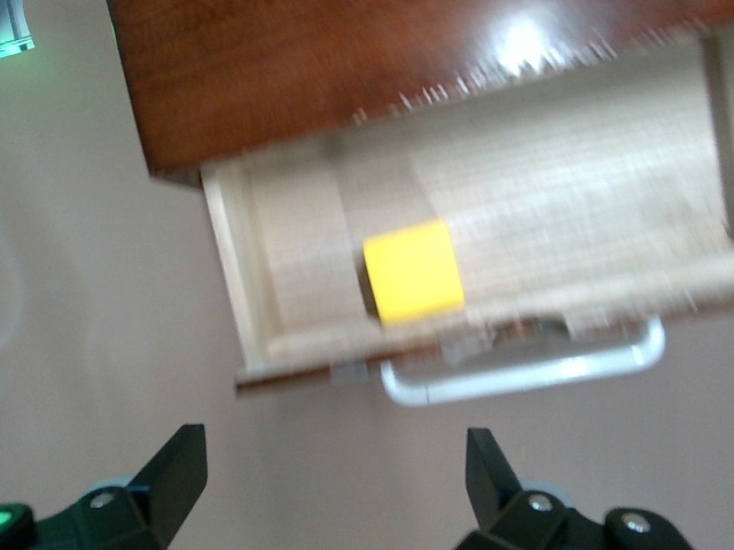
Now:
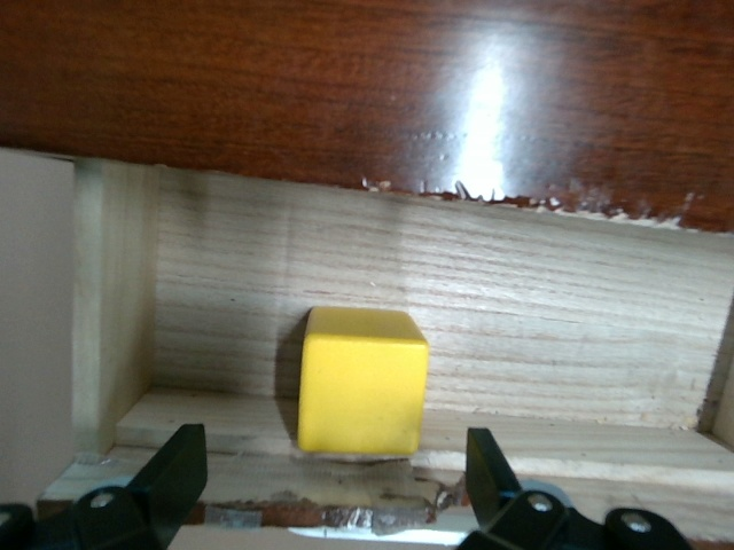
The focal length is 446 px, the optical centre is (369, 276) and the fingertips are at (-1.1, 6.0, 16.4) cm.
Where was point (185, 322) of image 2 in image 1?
[293, 278]
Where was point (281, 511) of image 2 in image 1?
[379, 358]
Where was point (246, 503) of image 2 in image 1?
[354, 359]
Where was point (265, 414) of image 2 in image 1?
[360, 320]
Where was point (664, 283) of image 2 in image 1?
[638, 127]
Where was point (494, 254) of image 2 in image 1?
[487, 156]
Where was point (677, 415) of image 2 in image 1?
[708, 242]
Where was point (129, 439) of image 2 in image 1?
[277, 352]
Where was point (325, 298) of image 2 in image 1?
[378, 231]
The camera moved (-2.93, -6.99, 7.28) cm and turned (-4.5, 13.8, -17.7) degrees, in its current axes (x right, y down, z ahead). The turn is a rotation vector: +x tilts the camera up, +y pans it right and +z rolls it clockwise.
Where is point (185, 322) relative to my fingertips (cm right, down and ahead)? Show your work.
Match in image 1: (293, 278)
Lens distortion: small
Corrected for the turn = (293, 278) rotated by (4.5, -13.8, 17.7) degrees = (185, 200)
Disparity in y = 200 - 322 = -122 px
Pixels from centre = 200 - 276 = -76 px
Depth = (focal length · move down - pixels from centre · move ahead) / disparity = (446 · (-6.99) - (-76) · 7.28) / (-122) = (-3117.54 - (-553.28)) / (-122) = -2564.26 / (-122) = 21.0 cm
Right of the camera = (x - centre x) · depth / focal length = (185 - 369) · 21.0 / 446 = -8.7 cm
Down from the camera = (y - centre y) · depth / focal length = (322 - 276) · 21.0 / 446 = 2.2 cm
From the fingertips = (right, down, depth) - fingertips = (-8.7, 2.2, 21.0) - (-1.1, 6.0, 16.4) = (-7.6, -3.8, 4.6) cm
Between the fingers? no
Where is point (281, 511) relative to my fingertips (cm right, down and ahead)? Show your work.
Match in image 1: (379, 358)
Lens distortion: small
Corrected for the turn = (379, 358) rotated by (4.5, -13.8, 17.7) degrees = (251, 307)
Disparity in y = 307 - 511 = -204 px
Pixels from centre = 307 - 276 = 31 px
Depth = (focal length · move down - pixels from centre · move ahead) / disparity = (446 · (-6.99) - 31 · 7.28) / (-204) = (-3117.54 - 225.68) / (-204) = -3343.22 / (-204) = 16.4 cm
Right of the camera = (x - centre x) · depth / focal length = (281 - 369) · 16.4 / 446 = -3.2 cm
Down from the camera = (y - centre y) · depth / focal length = (511 - 276) · 16.4 / 446 = 8.6 cm
From the fingertips = (right, down, depth) - fingertips = (-3.2, 8.6, 16.4) - (-1.1, 6.0, 16.4) = (-2.1, 2.6, 0.0) cm
Between the fingers? no
